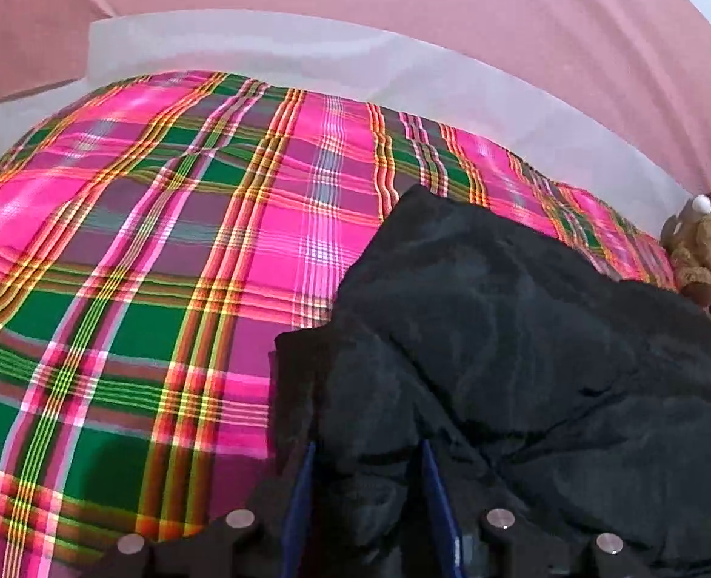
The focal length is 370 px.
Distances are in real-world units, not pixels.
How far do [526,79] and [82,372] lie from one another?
30.49 inches

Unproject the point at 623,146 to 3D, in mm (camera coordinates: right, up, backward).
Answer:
(589, 351, -638)

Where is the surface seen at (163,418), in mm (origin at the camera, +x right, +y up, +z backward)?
(-86, -54, -144)

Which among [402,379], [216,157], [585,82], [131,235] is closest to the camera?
[402,379]

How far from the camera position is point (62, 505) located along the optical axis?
0.312 ft

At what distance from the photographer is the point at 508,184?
531 millimetres

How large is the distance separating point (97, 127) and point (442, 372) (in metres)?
0.449

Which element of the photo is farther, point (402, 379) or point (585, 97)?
point (585, 97)

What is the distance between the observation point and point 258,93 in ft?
1.712

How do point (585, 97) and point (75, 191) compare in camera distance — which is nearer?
point (75, 191)

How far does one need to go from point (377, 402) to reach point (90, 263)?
20.6 centimetres

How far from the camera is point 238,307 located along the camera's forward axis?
20.7 centimetres

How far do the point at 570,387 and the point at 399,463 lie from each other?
86 mm

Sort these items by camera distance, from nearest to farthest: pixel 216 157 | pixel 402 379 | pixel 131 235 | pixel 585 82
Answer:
1. pixel 402 379
2. pixel 131 235
3. pixel 216 157
4. pixel 585 82

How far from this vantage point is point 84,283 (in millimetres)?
184

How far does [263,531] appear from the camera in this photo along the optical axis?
66 mm

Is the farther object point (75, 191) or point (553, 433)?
point (75, 191)

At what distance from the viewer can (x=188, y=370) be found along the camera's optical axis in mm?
166

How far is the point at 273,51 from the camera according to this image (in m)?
0.559

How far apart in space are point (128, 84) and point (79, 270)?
468 mm

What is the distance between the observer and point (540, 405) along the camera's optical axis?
0.424ft

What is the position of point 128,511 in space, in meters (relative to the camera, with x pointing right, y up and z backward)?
(-0.091, -0.082, -0.107)

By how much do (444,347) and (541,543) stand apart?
0.075 m
